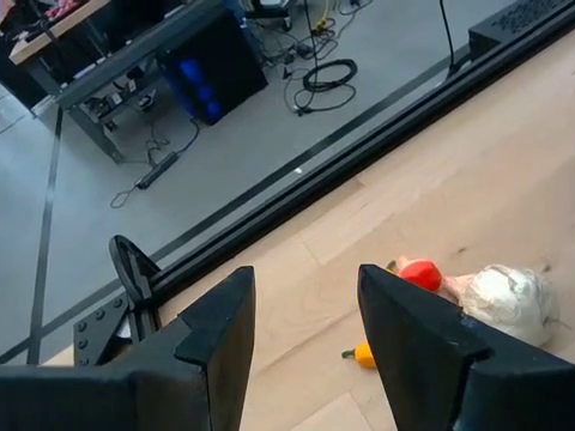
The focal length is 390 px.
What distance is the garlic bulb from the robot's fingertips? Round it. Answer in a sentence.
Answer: From the fingertips, the distance to the garlic bulb comes to 15 centimeters.
